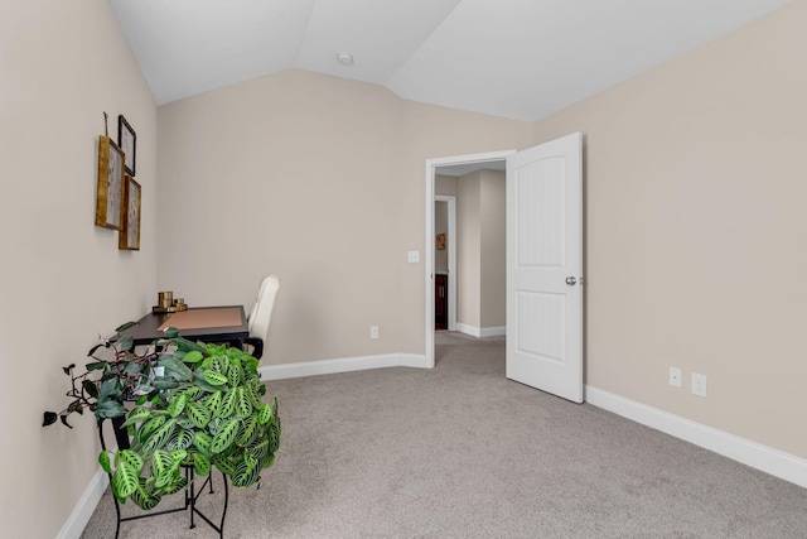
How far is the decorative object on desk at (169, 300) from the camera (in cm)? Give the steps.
Edges: (152, 308), (187, 306)
True size ≈ 23.9 cm
Apparent size = √((187 - 152)² + (308 - 306)²) = 35 px
Focal length ≈ 430 px
Distance = focal length · true size / apparent size = 430 · 23.9 / 35 = 293.6 cm
